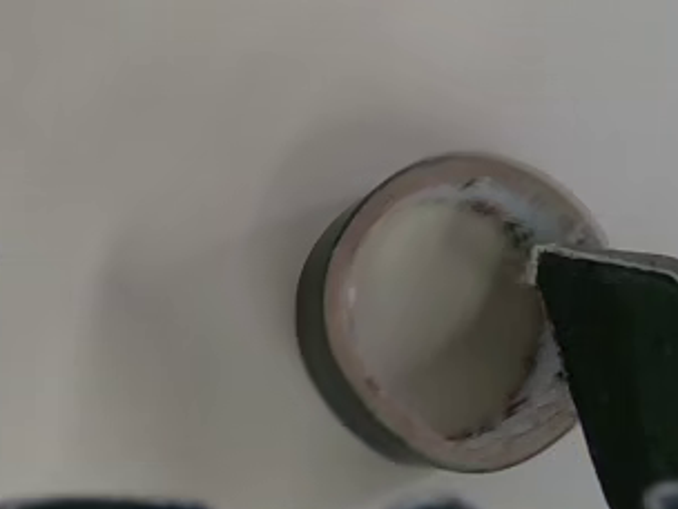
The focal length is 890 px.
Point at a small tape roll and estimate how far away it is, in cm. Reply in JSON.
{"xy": [422, 331], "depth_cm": 14.3}
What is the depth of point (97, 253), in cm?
14.0
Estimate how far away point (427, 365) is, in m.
0.141
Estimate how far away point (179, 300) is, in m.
0.141
